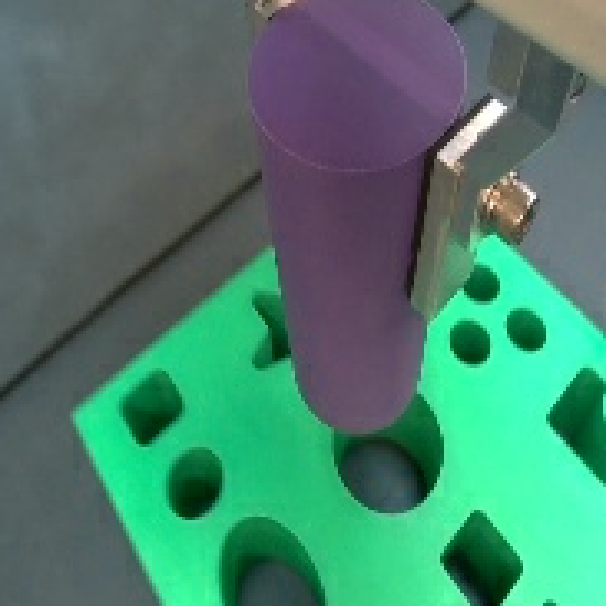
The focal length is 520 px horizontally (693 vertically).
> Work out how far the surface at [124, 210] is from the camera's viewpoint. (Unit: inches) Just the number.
13.9
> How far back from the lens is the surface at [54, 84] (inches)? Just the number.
13.0
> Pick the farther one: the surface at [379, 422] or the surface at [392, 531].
surface at [392, 531]
